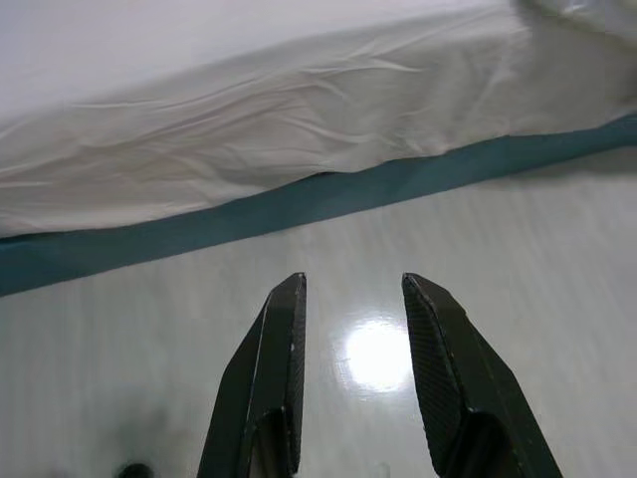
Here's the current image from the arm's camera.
How far from the camera would you say the surface at 236,431 is?
about 6.5 centimetres
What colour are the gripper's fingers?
The gripper's fingers are black.
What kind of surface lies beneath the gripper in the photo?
A smooth, shiny, pale surface
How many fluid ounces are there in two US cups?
16 fluid ounces
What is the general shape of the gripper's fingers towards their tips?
Tapered
Identify whichever of the glossy pale grey floor at 150,339 and the wrinkled cream bedsheet at 280,110 lies farther from the camera.
the glossy pale grey floor
